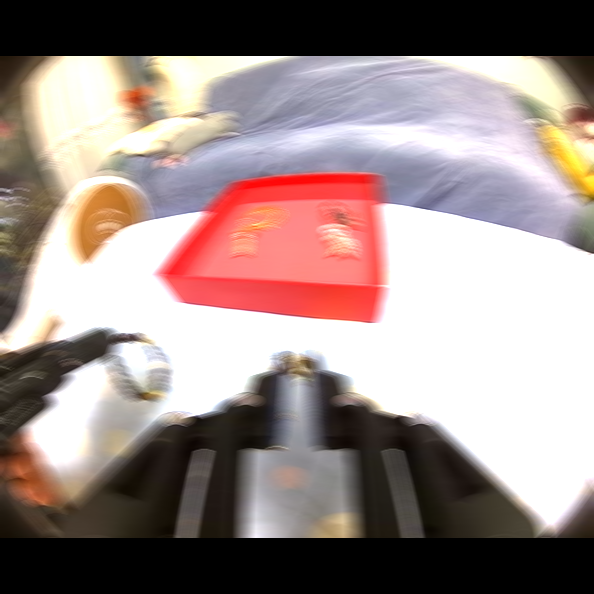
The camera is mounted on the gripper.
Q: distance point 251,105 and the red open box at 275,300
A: About 1421 millimeters.
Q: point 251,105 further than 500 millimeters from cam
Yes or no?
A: Yes.
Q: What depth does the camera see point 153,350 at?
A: About 153 millimeters.
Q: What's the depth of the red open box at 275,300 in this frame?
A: About 206 millimeters.
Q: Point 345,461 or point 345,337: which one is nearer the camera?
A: Point 345,461.
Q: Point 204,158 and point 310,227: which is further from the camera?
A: Point 204,158.
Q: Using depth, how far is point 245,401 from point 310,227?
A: About 277 millimeters.
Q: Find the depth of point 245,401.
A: About 77 millimeters.
